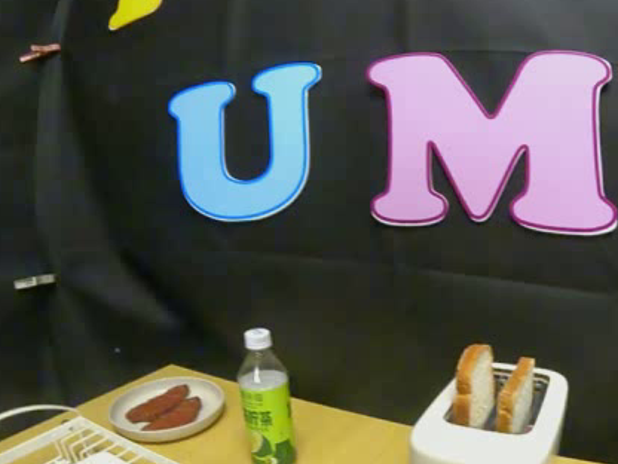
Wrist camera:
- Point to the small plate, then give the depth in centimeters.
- x=168, y=406, 70.7 centimeters
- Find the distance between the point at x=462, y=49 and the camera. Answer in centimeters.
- About 63.1 centimeters
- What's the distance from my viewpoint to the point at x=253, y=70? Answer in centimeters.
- About 79.7 centimeters
